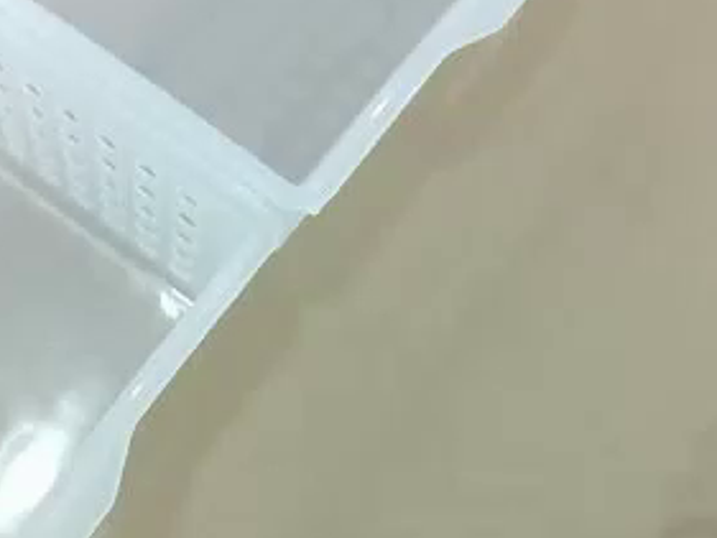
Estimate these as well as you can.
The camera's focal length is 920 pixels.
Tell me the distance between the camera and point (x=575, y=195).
30.0 centimeters

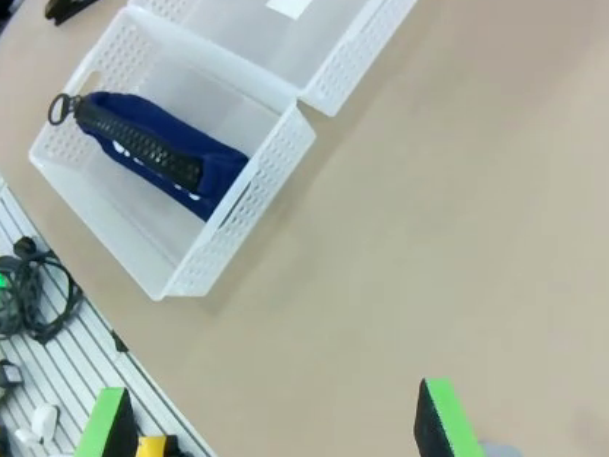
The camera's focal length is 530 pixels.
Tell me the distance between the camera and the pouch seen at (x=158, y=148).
46.1 centimeters

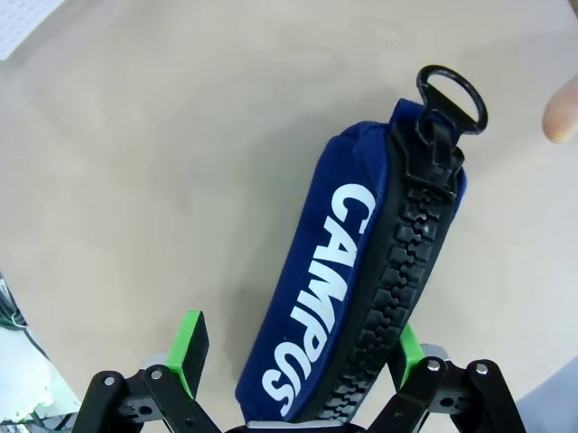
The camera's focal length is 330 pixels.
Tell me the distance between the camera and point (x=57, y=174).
20.2 centimeters

